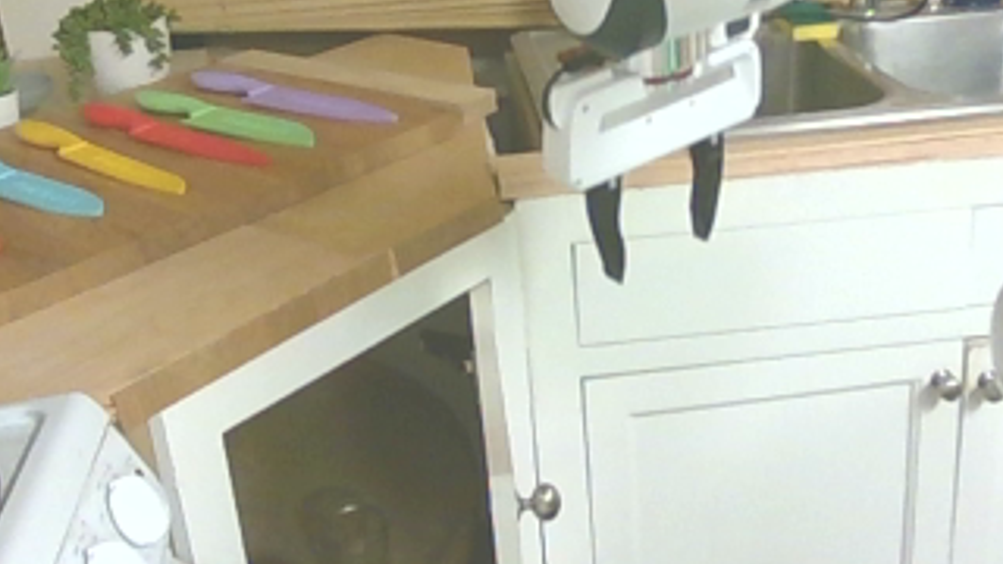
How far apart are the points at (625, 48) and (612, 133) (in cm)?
15.3
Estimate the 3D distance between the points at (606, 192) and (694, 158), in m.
0.100
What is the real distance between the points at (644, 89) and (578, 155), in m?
0.071
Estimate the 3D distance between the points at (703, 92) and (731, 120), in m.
0.044
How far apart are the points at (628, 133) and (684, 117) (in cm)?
5.6
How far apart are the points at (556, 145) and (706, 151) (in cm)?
15.1
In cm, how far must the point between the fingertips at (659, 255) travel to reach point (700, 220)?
4.4
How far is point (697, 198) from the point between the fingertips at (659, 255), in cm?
5.5
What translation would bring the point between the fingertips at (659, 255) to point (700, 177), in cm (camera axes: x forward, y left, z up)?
-1.1, -3.1, 6.3
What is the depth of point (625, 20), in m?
0.737
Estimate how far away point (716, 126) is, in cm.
96.6
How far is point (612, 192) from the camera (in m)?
0.932
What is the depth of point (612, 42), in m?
0.754
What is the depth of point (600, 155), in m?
0.902
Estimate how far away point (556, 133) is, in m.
0.886
